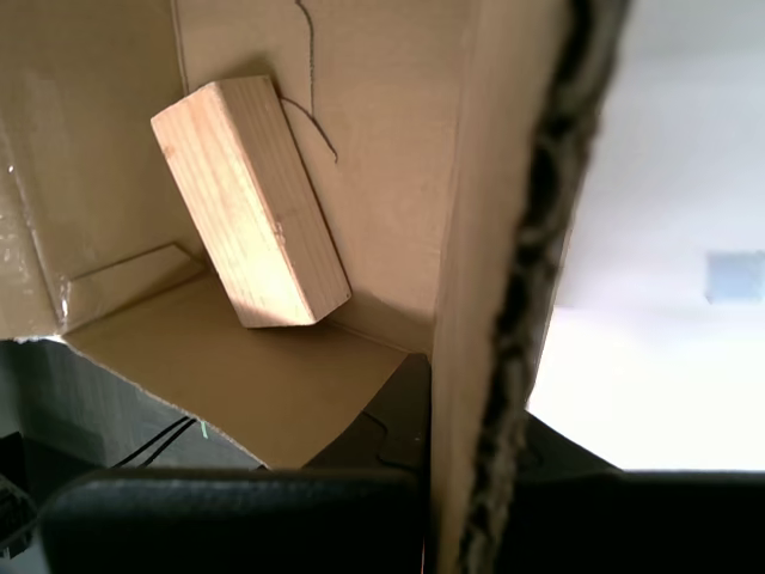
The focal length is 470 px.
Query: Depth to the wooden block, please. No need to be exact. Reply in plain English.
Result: 221 mm from the camera.
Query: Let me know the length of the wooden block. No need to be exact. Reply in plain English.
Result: Approximately 122 mm.
